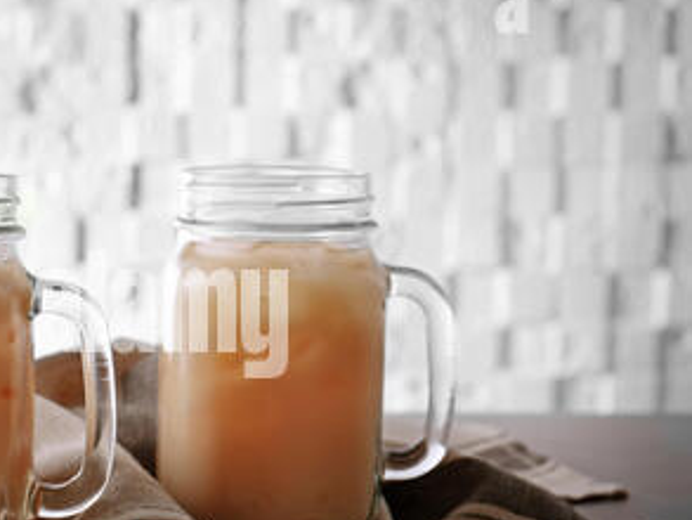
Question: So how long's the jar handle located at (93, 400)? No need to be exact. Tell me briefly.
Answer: It's 7 centimetres long.

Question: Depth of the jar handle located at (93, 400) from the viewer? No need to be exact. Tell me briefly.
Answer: I'd say 80 centimetres.

